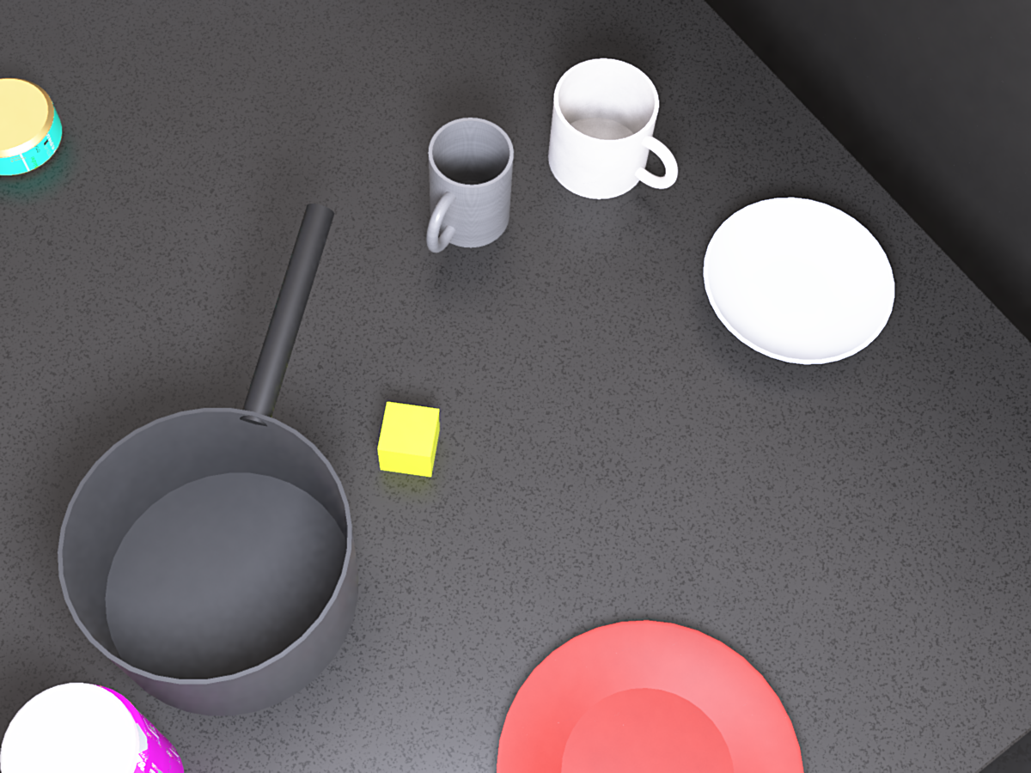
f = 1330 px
> Let me know the depth of the bowl at (798, 281).
a: 115.4 centimeters b: 60.3 centimeters
a
> Depth estimate for the surface at (242, 445), please.
a: 100.9 centimeters b: 391.6 centimeters c: 198.8 centimeters
a
> Camera distance of the cube at (409, 439)?
a: 103.5 centimeters b: 63.3 centimeters
a
> Camera distance of the surface at (162, 524)?
a: 71.6 centimeters b: 103.6 centimeters
b
> How much is the distance from the mug at (607, 115) to the surface at (756, 613)?
a: 47.4 centimeters b: 212.3 centimeters c: 100.3 centimeters
a
> Tell me the distance from the viewpoint to the surface at (589, 260).
a: 246.8 centimeters b: 169.1 centimeters c: 115.9 centimeters d: 360.1 centimeters
c
> What's the depth of the surface at (756, 613) in this frame?
a: 102.8 centimeters b: 52.1 centimeters c: 73.2 centimeters
a
> Between the mug at (607, 115) and the surface at (122, 546), which is further from where the shot was taken?
a: the mug at (607, 115) b: the surface at (122, 546)
a
